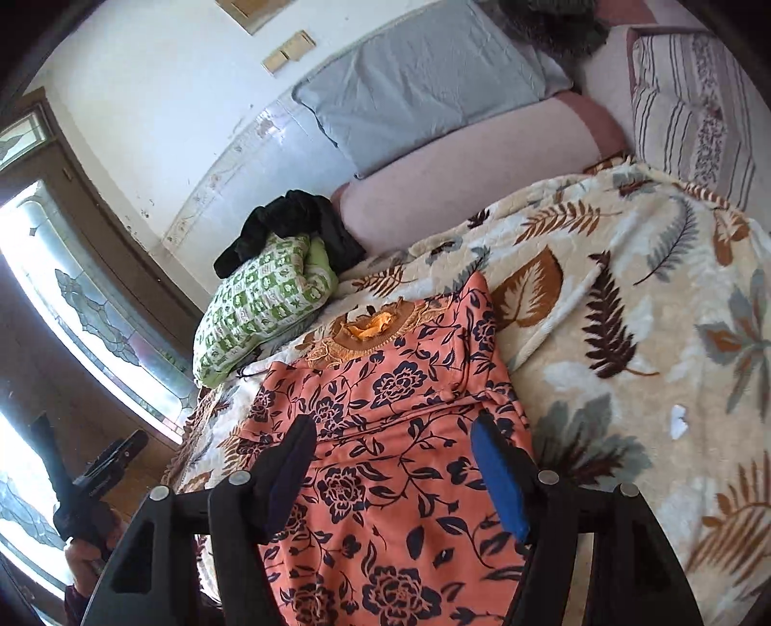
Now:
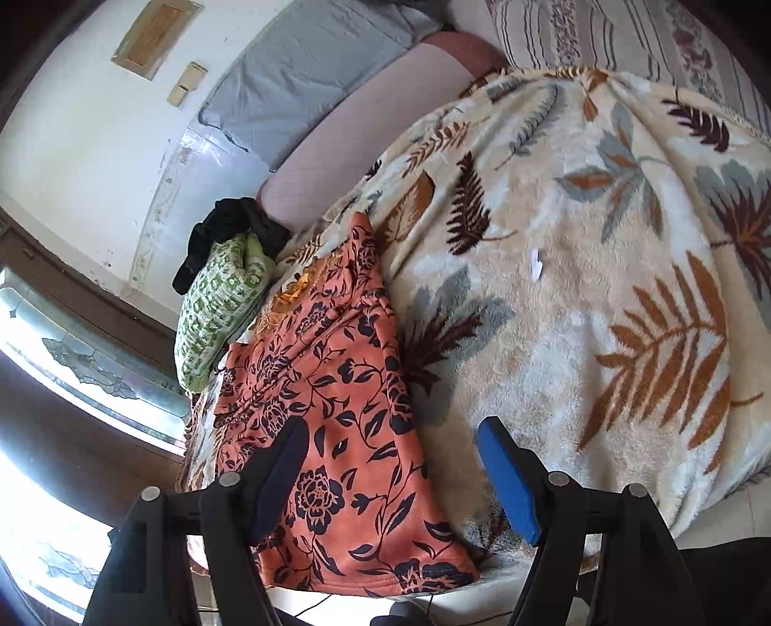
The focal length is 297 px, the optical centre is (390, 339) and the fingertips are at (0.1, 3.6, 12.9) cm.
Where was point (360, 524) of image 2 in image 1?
out of view
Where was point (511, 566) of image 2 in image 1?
out of view
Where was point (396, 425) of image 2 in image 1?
[523, 551]
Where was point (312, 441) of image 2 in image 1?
[402, 539]
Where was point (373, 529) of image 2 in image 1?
out of view
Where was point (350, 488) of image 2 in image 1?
[452, 600]
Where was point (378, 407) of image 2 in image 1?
[500, 525]
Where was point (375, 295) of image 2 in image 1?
[507, 394]
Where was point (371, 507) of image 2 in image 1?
[478, 622]
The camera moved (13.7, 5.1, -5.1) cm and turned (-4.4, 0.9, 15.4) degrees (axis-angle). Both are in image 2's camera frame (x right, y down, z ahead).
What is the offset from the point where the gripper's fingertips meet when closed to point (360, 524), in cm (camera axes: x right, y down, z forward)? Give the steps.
In image 1: out of view, so can't triangulate
Estimated depth ≈ 20.5 cm
Right of the camera ≈ -2.4 cm
Down from the camera ≈ 14.9 cm
Offset = (right, down, depth) - fingertips = (-2.4, 14.9, 20.5) - (0.1, 3.6, 12.9) = (-2.5, 11.3, 7.6) cm
Between the fingers? no
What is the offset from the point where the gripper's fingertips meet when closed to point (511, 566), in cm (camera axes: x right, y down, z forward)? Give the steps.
In image 1: out of view, so can't triangulate
Estimated depth ≈ 13.7 cm
Right of the camera ≈ 7.8 cm
Down from the camera ≈ 14.6 cm
Offset = (right, down, depth) - fingertips = (7.8, 14.6, 13.7) - (0.1, 3.6, 12.9) = (7.7, 11.0, 0.8) cm
Between the fingers? no
